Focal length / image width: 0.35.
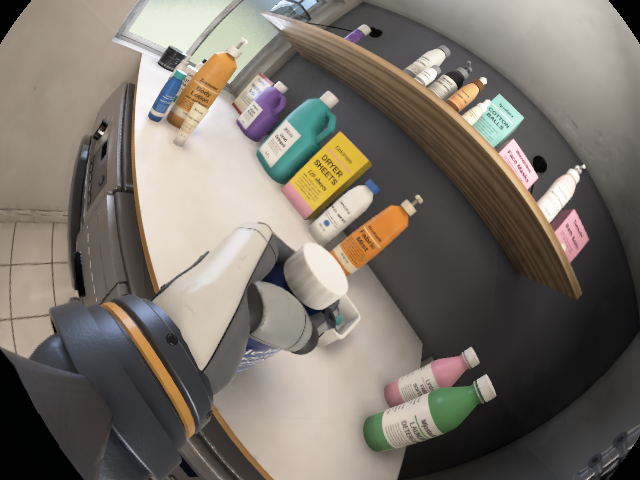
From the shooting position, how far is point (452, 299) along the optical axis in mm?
698

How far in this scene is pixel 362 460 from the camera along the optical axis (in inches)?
8.33

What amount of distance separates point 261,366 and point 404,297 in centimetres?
66.6

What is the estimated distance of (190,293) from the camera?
2.75 inches

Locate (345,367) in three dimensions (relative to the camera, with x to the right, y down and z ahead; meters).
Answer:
(0.044, 0.221, 0.348)

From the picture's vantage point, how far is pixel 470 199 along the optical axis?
0.639m

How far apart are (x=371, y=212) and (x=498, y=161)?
0.535m

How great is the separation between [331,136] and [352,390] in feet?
2.990

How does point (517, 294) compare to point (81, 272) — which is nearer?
point (81, 272)

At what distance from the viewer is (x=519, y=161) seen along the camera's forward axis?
346 mm

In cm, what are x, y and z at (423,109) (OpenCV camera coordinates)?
(25.5, -32.1, 45.2)

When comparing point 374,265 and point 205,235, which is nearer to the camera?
point 205,235

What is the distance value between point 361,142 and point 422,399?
2.842 ft

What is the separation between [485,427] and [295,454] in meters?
1.062

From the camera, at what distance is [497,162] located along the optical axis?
32.6cm

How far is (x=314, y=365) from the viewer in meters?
0.302

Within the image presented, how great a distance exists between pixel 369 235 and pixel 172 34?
1.271 m

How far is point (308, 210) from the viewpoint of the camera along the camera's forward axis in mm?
643

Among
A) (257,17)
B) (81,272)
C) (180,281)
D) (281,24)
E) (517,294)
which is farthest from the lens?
(257,17)

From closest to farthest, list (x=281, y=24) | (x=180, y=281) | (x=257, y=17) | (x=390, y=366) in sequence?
1. (x=180, y=281)
2. (x=390, y=366)
3. (x=281, y=24)
4. (x=257, y=17)

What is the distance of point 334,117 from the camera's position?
611 millimetres

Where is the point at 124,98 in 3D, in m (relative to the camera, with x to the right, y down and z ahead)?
(-0.675, -0.488, 0.459)

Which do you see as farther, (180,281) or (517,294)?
(517,294)
